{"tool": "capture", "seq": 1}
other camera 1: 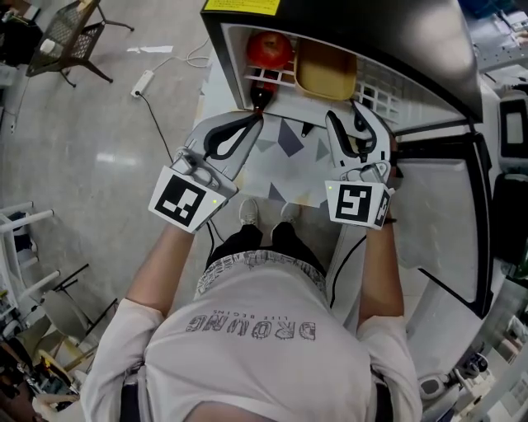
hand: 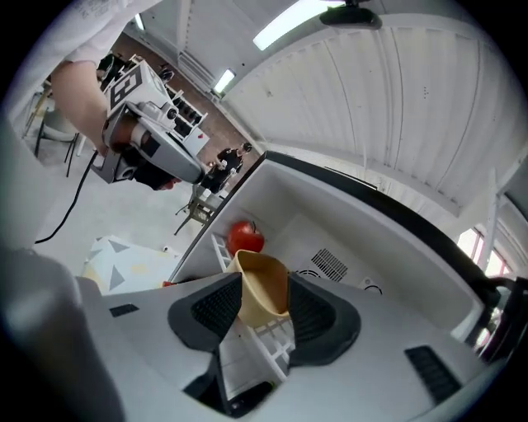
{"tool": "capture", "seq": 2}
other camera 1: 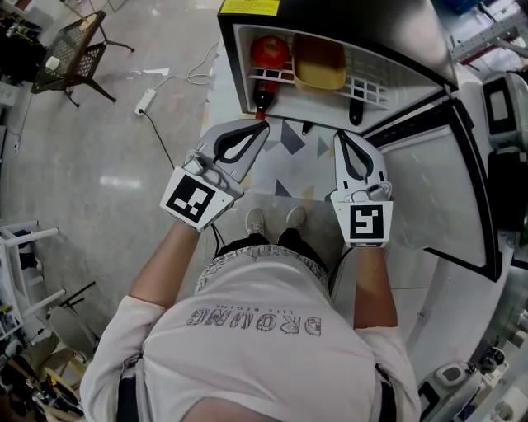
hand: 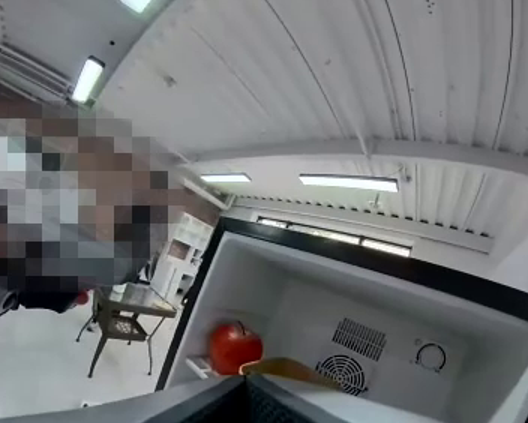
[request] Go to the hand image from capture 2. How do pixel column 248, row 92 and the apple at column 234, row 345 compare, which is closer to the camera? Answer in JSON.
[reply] {"answer": "apple at column 234, row 345"}
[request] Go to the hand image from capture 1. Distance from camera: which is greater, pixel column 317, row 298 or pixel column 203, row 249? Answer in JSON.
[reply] {"answer": "pixel column 203, row 249"}
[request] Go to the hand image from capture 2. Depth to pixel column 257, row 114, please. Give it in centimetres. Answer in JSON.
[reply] {"answer_cm": 264.3}
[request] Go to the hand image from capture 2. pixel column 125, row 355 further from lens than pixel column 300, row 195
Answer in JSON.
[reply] {"answer": false}
